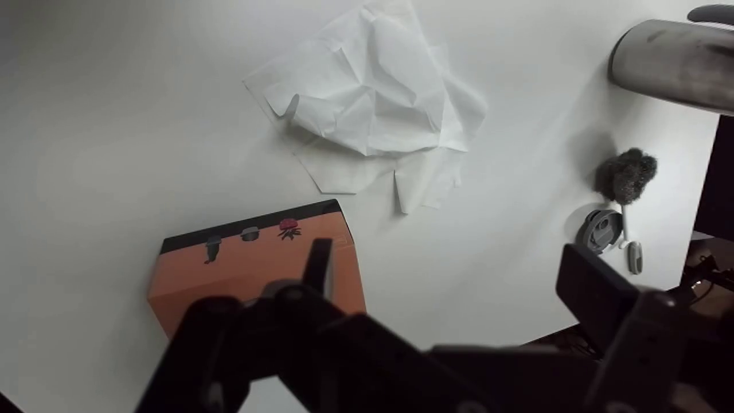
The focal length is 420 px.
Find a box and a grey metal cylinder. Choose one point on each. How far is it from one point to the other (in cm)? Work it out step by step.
Box: at (222, 260), depth ≈ 50.4 cm
Grey metal cylinder: at (671, 61), depth ≈ 52.9 cm
Gap across the image ≈ 60.7 cm
Depth gap = 52.9 − 50.4 = 2.5 cm
Straight-line distance = √(gap across the image² + depth gap²) = √(60.7² + 2.5²) = 60.8 cm
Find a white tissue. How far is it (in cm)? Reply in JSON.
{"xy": [363, 89], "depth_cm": 51.4}
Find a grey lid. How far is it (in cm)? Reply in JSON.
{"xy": [600, 231], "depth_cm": 75.6}
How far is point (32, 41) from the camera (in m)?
0.425
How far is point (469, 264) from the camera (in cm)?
73.3
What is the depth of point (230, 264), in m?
0.495
